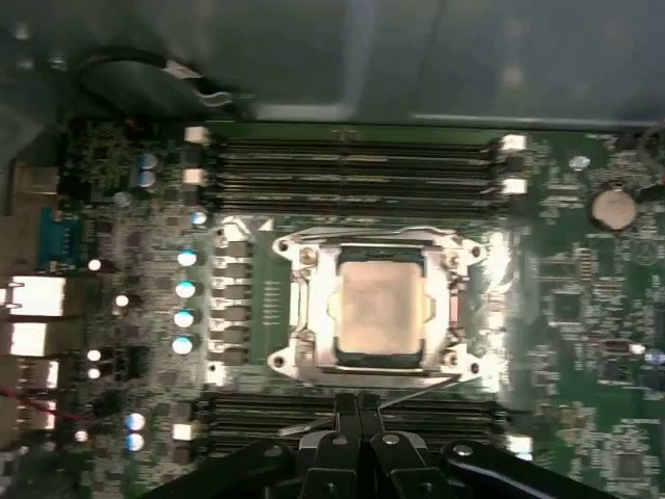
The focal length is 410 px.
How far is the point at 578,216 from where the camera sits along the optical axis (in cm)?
20.2

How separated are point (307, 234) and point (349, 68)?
0.252 ft

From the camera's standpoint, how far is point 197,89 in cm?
18.0

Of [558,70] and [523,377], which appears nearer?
[558,70]

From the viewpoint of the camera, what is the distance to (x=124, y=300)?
18.9 cm

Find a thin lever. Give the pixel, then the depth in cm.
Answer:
(433, 385), 19.4 cm

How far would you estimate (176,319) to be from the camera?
0.630 ft

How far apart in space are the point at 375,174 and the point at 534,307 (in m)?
0.101

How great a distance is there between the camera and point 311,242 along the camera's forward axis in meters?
0.201

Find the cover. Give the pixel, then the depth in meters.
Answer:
[454, 301], 0.194 meters

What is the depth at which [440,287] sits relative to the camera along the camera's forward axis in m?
0.194

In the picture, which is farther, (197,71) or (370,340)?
(370,340)

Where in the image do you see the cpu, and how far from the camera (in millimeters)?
(379, 306), 192 millimeters

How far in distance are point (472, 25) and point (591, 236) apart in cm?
12.7

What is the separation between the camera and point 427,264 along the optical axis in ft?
0.641

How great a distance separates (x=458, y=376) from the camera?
0.194 meters

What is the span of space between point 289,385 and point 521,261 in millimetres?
127

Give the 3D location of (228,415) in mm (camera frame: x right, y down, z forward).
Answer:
(-48, 76, 194)

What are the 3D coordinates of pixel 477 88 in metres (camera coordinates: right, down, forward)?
(0.062, -0.069, 0.172)
